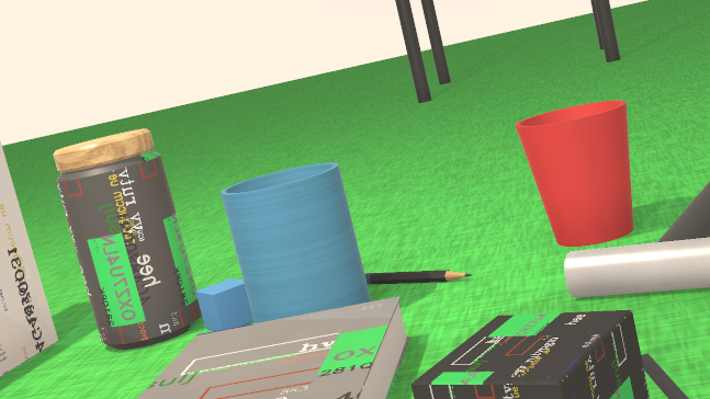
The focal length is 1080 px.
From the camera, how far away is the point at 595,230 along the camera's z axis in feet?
2.385

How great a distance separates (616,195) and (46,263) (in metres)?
0.729

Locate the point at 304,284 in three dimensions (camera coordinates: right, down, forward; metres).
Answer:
(-0.031, 0.053, 0.674)

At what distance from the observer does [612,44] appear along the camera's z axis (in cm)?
207.8

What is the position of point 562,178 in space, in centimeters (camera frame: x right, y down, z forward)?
(13.9, -1.4, 72.1)

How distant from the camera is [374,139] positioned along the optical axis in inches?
66.88

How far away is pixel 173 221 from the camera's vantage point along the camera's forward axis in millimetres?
756

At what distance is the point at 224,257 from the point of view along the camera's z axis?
1009mm

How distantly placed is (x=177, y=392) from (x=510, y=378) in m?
0.235

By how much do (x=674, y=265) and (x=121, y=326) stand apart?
0.372m

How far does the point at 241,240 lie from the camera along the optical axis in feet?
2.245

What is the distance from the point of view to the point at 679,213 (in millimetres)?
760

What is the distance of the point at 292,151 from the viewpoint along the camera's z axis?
5.942ft
